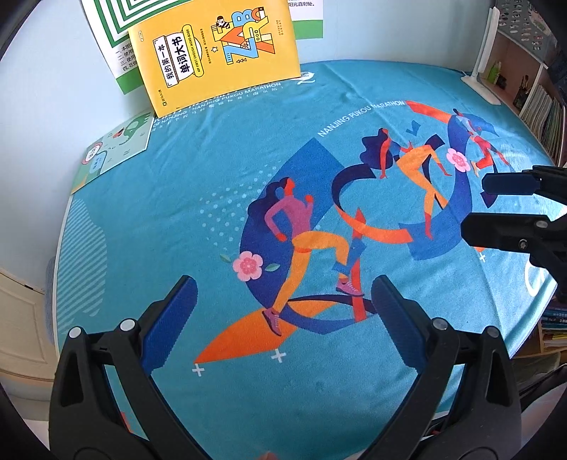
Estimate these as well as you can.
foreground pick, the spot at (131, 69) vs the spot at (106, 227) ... the spot at (106, 227)
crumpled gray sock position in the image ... not in the image
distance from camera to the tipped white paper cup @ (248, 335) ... no tipped white paper cup visible
